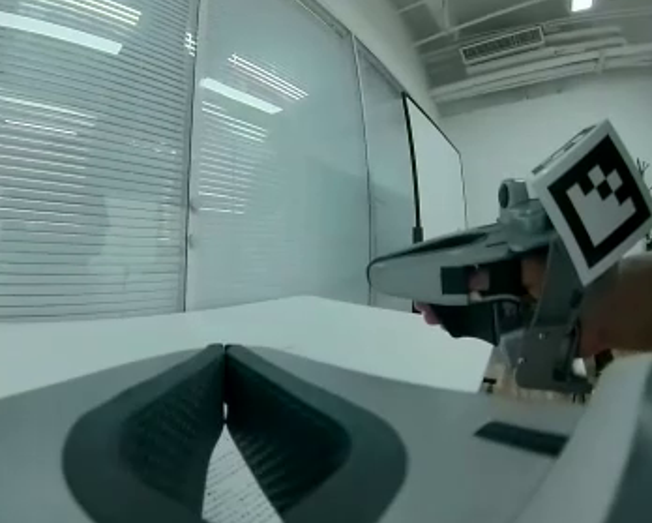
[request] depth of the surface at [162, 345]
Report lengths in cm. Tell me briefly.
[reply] From the lens, the surface at [162, 345] is about 42.2cm away.
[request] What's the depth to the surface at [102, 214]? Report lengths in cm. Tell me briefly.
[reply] The surface at [102, 214] has a depth from the camera of 45.7cm.
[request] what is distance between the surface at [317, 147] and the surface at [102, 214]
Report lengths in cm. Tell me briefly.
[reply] A string stretched from the surface at [317, 147] to the surface at [102, 214] would measure 87.4cm.
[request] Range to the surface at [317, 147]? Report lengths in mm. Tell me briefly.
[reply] The range from the camera to the surface at [317, 147] is 1111mm.
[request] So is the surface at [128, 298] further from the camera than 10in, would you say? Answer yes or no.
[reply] yes
